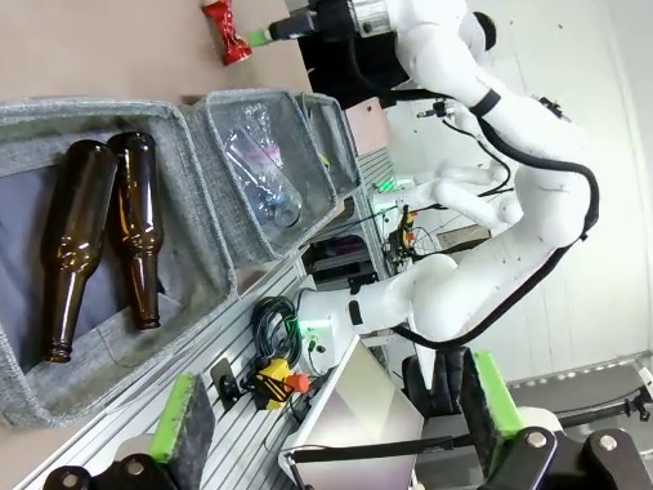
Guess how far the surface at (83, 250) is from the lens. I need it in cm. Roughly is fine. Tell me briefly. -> The camera sees the surface at (83, 250) at a depth of 34 centimeters.
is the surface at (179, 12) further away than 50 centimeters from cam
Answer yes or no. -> Yes
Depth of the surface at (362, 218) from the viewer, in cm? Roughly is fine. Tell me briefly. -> From the viewpoint of this photo, the surface at (362, 218) is 209 centimeters away.
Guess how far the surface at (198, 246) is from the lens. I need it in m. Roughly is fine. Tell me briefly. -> From where the picture was taken, the surface at (198, 246) is about 0.49 meters away.
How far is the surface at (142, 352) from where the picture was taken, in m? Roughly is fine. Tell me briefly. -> The surface at (142, 352) has a depth from the camera of 0.42 meters.
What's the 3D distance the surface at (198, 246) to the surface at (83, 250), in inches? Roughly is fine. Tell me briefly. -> Going straight from the surface at (198, 246) to the surface at (83, 250) covers 6 inches.
